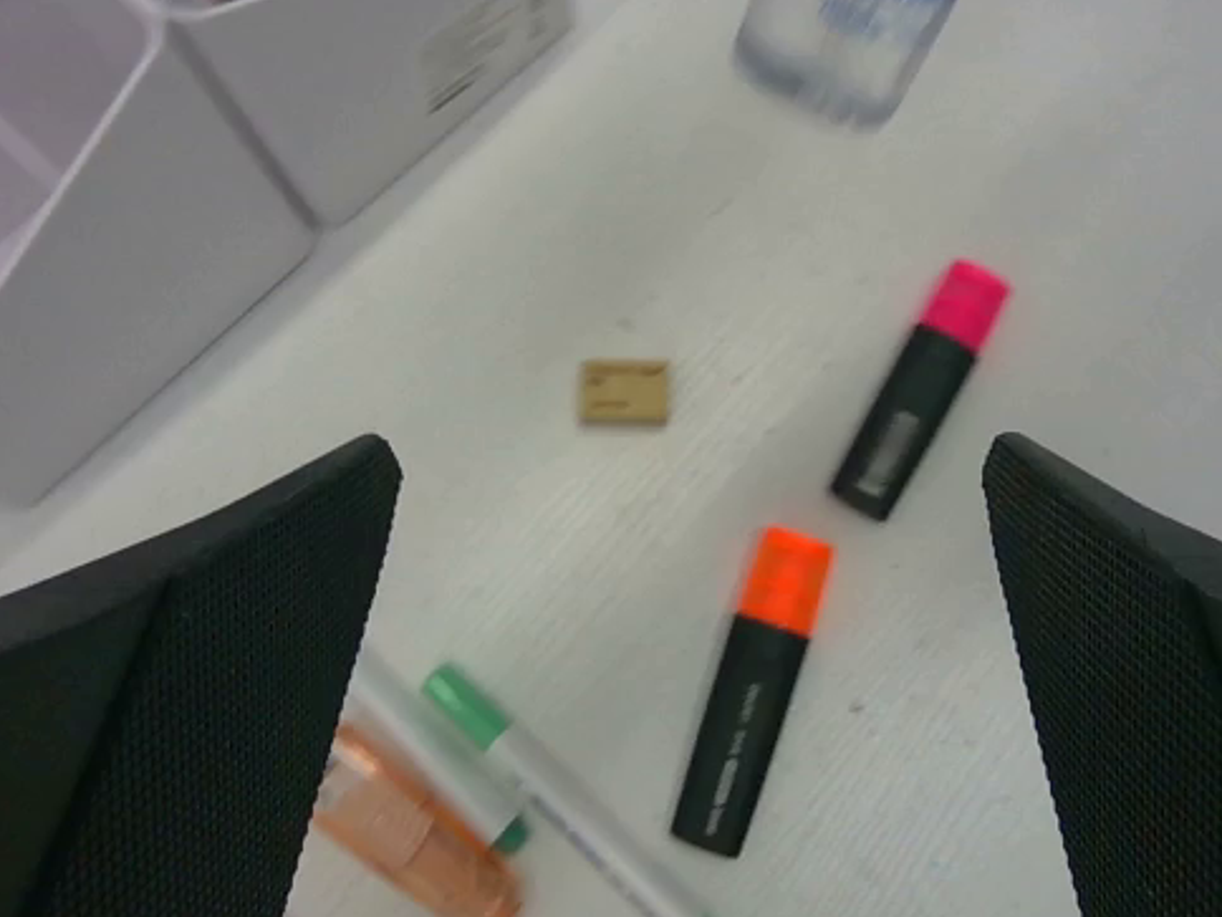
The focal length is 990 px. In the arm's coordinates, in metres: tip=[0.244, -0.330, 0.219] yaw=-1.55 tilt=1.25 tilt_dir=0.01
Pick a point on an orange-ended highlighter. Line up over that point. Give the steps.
Orange-ended highlighter: pixel (751, 688)
Spot straight below the gripper: (669, 655)
Error right in the picture ≈ 0.027 m
Error up in the picture ≈ -0.012 m
Picture right, in the arm's axes = (cos(yaw), sin(yaw)) = (cos(-1.55), sin(-1.55)) = (0.021, -1.000)
Picture up, in the arm's axes = (-sin(yaw), cos(yaw)) = (1.000, 0.021)
Move = error right * picture right + error up * picture up = 0.027 * (0.021, -1.000) + (-0.012) * (1.000, 0.021) = (-0.011, -0.027) m
Goal = tip + move = (0.244, -0.330) + (-0.011, -0.027) = (0.233, -0.357) m
Distance to move = sqrt((-0.011)^2 + (-0.027)^2) = 0.029 m
Already lined up (within 0.02 m)? 0.029 >= 0.02, so no
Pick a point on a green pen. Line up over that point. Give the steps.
Green pen: pixel (561, 817)
Spot straight below the gripper: (669, 655)
Error right in the picture ≈ -0.033 m
Error up in the picture ≈ -0.050 m
Picture right, in the arm's axes = (cos(yaw), sin(yaw)) = (cos(-1.55), sin(-1.55)) = (0.021, -1.000)
Picture up, in the arm's axes = (-sin(yaw), cos(yaw)) = (1.000, 0.021)
Move = error right * picture right + error up * picture up = -0.033 * (0.021, -1.000) + (-0.050) * (1.000, 0.021) = (-0.051, 0.032) m
Goal = tip + move = (0.244, -0.330) + (-0.051, 0.032) = (0.193, -0.298) m
Distance to move = sqrt((-0.051)^2 + 0.032^2) = 0.060 m
Already lined up (within 0.02 m)? 0.060 >= 0.02, so no
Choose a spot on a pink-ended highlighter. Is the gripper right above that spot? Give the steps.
Pink-ended highlighter: pixel (920, 392)
Spot straight below the gripper: (669, 655)
Error right in the picture ≈ 0.090 m
Error up in the picture ≈ 0.091 m
Picture right, in the arm's axes = (cos(yaw), sin(yaw)) = (cos(-1.55), sin(-1.55)) = (0.021, -1.000)
Picture up, in the arm's axes = (-sin(yaw), cos(yaw)) = (1.000, 0.021)
Move = error right * picture right + error up * picture up = 0.090 * (0.021, -1.000) + 0.091 * (1.000, 0.021) = (0.093, -0.088) m
Goal = tip + move = (0.244, -0.330) + (0.093, -0.088) = (0.337, -0.418) m
Distance to move = sqrt(0.093^2 + (-0.088)^2) = 0.128 m
Lined up (within 0.02 m)? 0.128 >= 0.02, so no
